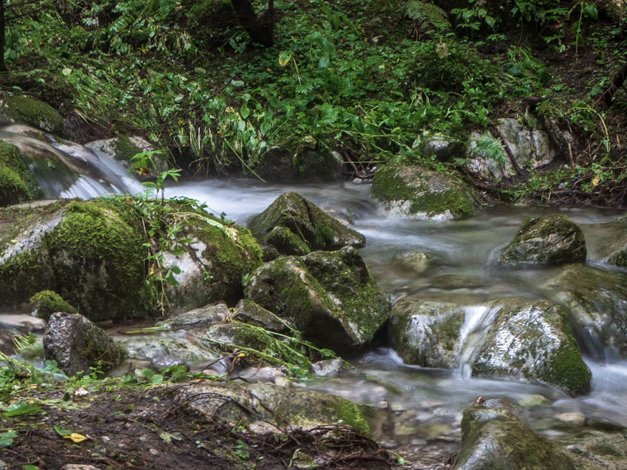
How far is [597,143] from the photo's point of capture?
10.2 m

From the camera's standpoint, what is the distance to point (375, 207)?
948 centimetres

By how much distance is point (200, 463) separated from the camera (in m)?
3.53

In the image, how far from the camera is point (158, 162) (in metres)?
10.1

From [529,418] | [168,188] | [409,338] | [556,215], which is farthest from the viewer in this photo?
[168,188]

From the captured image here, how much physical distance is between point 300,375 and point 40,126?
233 inches

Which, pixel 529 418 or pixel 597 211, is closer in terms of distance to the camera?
pixel 529 418

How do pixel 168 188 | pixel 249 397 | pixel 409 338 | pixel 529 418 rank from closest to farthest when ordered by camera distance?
1. pixel 249 397
2. pixel 529 418
3. pixel 409 338
4. pixel 168 188

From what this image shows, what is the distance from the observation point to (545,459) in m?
3.77

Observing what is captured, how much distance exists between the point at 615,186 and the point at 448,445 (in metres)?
5.90

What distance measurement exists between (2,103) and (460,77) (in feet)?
19.6

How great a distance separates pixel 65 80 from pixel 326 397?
7823 mm

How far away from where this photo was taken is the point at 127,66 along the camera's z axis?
1195cm

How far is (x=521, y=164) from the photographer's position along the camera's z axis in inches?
406

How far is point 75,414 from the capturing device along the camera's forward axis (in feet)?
12.4

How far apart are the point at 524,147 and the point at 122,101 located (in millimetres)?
5357

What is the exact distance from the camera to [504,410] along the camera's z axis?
449 centimetres

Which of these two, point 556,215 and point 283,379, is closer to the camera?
point 283,379

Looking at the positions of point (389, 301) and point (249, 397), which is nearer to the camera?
point (249, 397)

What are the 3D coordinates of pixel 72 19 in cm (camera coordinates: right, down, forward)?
(-384, -344, 1334)

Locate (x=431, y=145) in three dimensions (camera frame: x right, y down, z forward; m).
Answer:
(1.50, -1.13, 10.28)

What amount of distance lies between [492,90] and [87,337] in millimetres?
7915

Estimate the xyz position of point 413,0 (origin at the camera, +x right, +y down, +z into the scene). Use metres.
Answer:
(1.59, -3.71, 12.90)
